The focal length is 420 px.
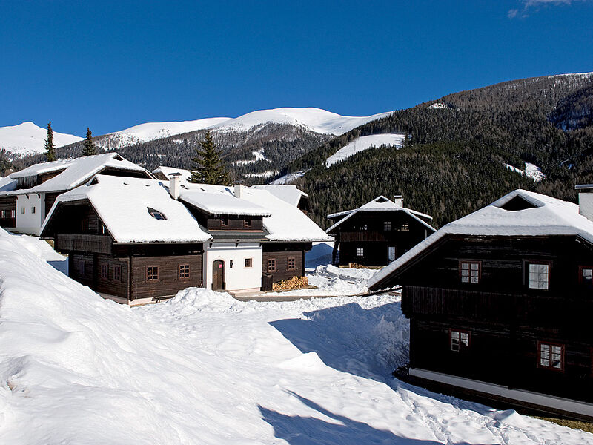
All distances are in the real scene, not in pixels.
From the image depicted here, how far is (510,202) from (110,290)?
857 inches

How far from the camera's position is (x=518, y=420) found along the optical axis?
1188 cm

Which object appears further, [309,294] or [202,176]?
[202,176]

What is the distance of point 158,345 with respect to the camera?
457 inches

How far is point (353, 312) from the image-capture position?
22875 millimetres

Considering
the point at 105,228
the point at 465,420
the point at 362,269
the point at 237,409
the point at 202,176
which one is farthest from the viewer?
the point at 202,176

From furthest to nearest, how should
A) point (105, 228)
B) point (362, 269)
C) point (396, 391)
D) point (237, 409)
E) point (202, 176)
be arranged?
point (202, 176) > point (362, 269) > point (105, 228) > point (396, 391) > point (237, 409)

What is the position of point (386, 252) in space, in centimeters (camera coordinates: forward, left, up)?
(4566, -989, -330)

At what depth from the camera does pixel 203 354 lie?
42.7 feet

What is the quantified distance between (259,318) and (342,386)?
6449 millimetres

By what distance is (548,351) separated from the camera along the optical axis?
13.4m

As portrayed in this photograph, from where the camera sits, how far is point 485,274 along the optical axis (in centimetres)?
1431

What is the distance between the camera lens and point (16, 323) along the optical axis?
7547 millimetres

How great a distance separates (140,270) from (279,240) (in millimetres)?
9989

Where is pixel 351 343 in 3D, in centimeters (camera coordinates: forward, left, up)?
(1867, -248, -541)

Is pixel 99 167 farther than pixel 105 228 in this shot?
Yes

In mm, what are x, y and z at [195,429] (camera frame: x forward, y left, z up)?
(6809, 1658, -3394)

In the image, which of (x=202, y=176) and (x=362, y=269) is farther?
(x=202, y=176)

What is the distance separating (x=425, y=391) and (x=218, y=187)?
25.2m

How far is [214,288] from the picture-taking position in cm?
2697

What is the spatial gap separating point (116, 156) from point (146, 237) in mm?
26702

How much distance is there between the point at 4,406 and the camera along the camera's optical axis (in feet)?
16.2

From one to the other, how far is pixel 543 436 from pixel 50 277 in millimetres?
14696
